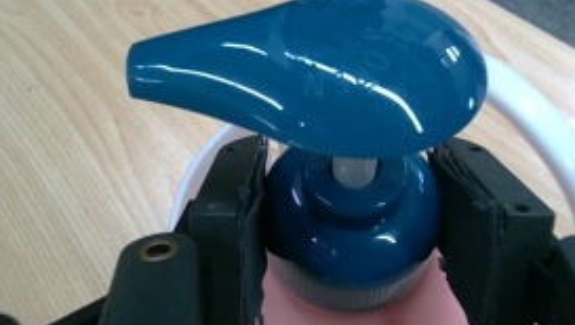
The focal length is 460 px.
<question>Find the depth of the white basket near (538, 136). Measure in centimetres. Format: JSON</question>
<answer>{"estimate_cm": 9.9}</answer>
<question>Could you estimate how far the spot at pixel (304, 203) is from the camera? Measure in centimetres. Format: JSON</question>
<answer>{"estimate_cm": 8.3}</answer>
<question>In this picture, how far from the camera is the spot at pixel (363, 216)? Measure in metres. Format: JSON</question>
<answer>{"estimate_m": 0.076}</answer>
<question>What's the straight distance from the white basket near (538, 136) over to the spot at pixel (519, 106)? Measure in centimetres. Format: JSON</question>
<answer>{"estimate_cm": 0.8}</answer>
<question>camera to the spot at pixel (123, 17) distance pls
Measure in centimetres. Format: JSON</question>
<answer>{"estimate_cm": 33.2}</answer>
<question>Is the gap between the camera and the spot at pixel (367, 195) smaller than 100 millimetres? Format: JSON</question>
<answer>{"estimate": true}</answer>
